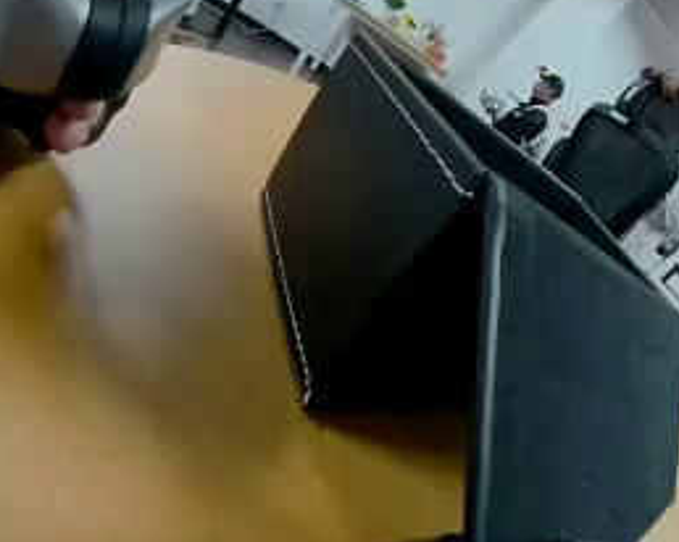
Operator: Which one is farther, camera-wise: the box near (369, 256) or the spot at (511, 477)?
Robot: The box near (369, 256)
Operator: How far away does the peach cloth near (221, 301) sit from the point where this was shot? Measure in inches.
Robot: I'd need a view that shows the peach cloth, and this one doesn't.
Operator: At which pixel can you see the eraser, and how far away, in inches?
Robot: No eraser in view, so I can't say.
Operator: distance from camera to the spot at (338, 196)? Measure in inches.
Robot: 7.1 inches
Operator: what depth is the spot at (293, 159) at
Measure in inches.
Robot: 9.4 inches
